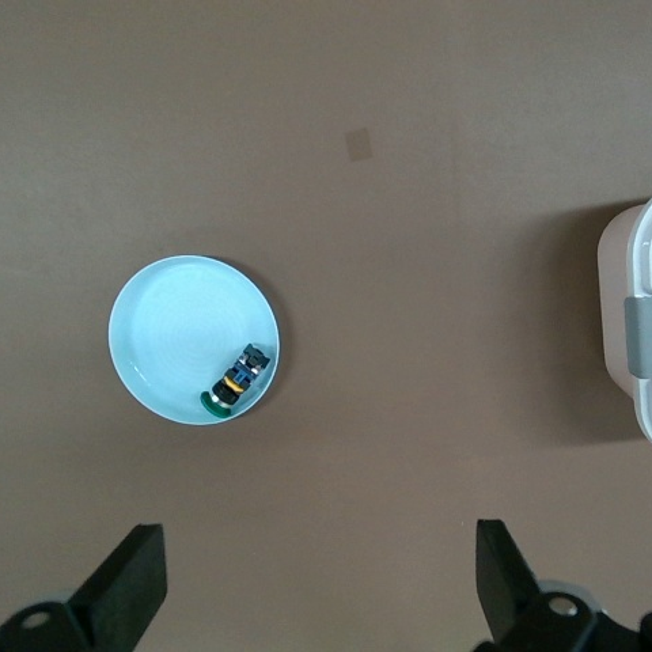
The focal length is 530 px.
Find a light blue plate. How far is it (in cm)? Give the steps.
Location: (163, 326)
Endpoints: (107, 340), (279, 340)
Span in the image = 279 − 107 = 172 px
Real span ≈ 18.7 cm
Depth = focal length × real span / span in the image = 530 × 18.7 / 172 = 57.6 cm
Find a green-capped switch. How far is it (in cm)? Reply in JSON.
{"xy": [235, 385], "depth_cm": 54.6}
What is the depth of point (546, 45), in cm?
50.7
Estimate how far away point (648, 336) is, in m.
0.395
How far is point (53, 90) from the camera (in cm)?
53.8
